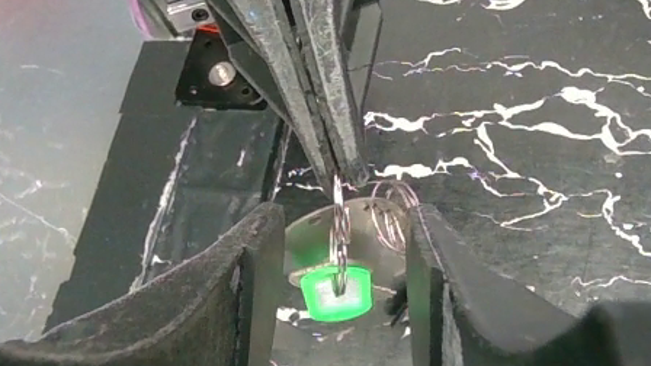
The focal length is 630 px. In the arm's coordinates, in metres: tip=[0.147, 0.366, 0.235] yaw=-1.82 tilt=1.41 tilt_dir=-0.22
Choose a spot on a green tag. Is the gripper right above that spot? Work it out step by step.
Green tag: pixel (358, 286)
Where the gripper would land: (370, 270)
Gap right in the picture ≈ -0.004 m
Gap up in the picture ≈ -0.004 m
Picture right, in the arm's axes = (cos(yaw), sin(yaw)) = (cos(-1.82), sin(-1.82)) = (-0.247, -0.969)
Picture up, in the arm's axes = (-sin(yaw), cos(yaw)) = (0.969, -0.247)
Move = gap right × picture right + gap up × picture up = -0.004 × (-0.247, -0.969) + (-0.004) × (0.969, -0.247) = (-0.003, 0.005) m
New position = tip + move = (0.147, 0.366) + (-0.003, 0.005) = (0.144, 0.371) m
Distance to move = √((-0.003)² + 0.005²) = 0.006 m
Lined up (within 0.02 m)? 0.006 < 0.02, so yes
